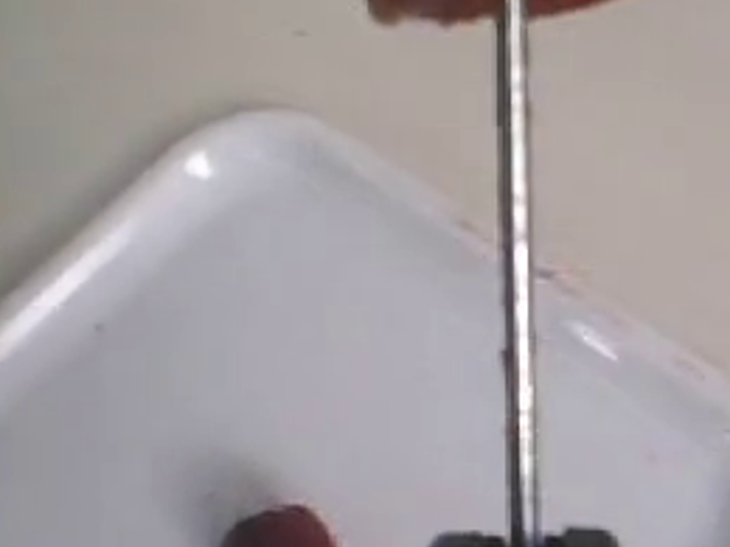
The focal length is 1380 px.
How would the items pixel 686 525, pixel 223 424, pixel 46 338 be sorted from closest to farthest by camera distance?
pixel 686 525
pixel 223 424
pixel 46 338

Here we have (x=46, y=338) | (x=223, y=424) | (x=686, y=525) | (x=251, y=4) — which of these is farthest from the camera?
(x=251, y=4)

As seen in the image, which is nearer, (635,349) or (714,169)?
(635,349)

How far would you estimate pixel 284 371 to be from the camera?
0.33m

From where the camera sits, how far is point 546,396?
0.30 meters

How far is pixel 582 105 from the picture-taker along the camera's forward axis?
0.35 metres

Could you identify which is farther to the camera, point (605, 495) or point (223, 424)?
point (223, 424)

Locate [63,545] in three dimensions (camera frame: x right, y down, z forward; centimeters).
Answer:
(-6.7, 6.1, 31.9)

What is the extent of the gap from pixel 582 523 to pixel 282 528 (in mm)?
61

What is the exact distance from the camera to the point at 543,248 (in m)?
0.33

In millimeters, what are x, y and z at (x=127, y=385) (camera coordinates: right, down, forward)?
(-56, 27, 338)

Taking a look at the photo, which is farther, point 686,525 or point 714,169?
point 714,169

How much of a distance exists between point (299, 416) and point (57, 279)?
0.248 feet

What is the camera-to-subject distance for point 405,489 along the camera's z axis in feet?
0.99

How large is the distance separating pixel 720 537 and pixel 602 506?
2.5cm

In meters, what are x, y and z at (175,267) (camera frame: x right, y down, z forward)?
(-0.047, -0.001, 0.354)

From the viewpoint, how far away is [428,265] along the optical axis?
330 millimetres

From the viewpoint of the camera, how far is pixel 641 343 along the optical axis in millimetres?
297

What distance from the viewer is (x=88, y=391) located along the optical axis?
13.38 inches

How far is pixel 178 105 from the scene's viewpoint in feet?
1.27

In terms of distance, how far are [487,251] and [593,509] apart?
68 mm

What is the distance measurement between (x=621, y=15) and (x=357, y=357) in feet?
0.38

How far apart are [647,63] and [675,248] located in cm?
5.7
